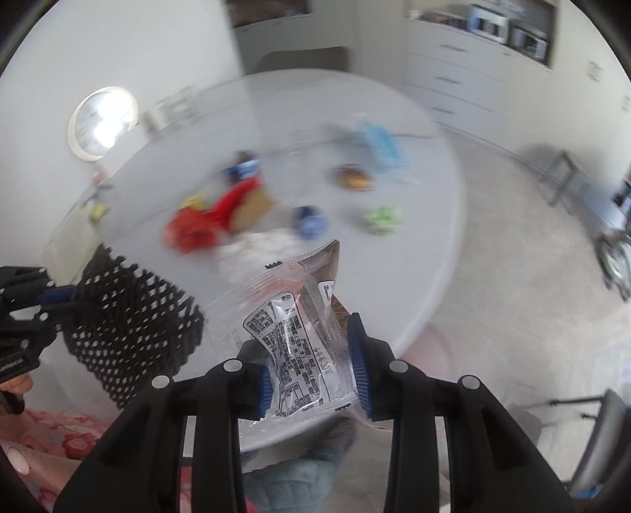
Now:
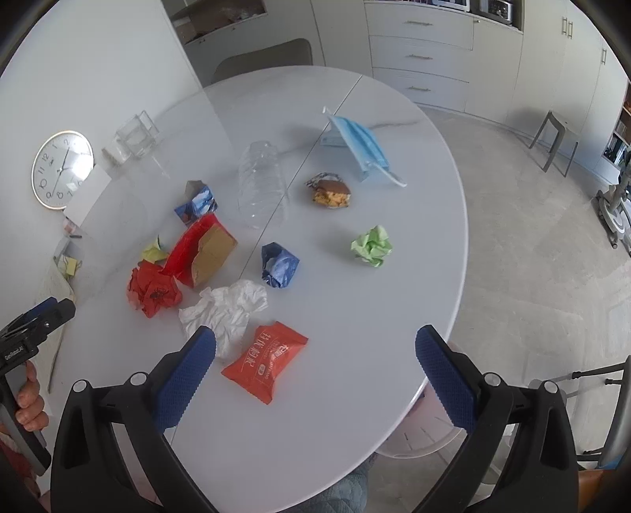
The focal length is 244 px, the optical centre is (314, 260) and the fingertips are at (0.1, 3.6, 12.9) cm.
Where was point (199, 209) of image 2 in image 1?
[245, 173]
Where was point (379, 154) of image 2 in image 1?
[398, 156]
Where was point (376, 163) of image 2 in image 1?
[396, 163]
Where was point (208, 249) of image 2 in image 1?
[253, 202]
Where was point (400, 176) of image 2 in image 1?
[413, 176]
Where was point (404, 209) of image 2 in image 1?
[413, 200]
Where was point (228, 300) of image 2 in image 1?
[263, 241]
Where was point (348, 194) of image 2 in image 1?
[370, 182]
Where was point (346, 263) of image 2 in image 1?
[363, 232]
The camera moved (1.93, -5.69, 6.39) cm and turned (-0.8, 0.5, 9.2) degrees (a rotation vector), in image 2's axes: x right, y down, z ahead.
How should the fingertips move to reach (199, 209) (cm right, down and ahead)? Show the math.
Same point in image 1: (245, 173)
Lens distortion: too large to triangulate
Depth ≈ 31.1 cm
Right of the camera ≈ -16.2 cm
Down from the camera ≈ -7.1 cm
From the fingertips = (right, down, depth) − fingertips = (-16.2, -7.1, 31.1) − (0.1, 3.6, 12.9) = (-16.3, -10.7, 18.2) cm
Is that point where the fingertips would close? no
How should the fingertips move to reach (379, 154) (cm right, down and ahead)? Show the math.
Same point in image 1: (398, 156)
Lens distortion: too large to triangulate
Depth ≈ 28.6 cm
Right of the camera ≈ 8.3 cm
Down from the camera ≈ -13.6 cm
From the fingertips = (right, down, depth) − fingertips = (8.3, -13.6, 28.6) − (0.1, 3.6, 12.9) = (8.2, -17.2, 15.7) cm
Is that point where the fingertips would close? no
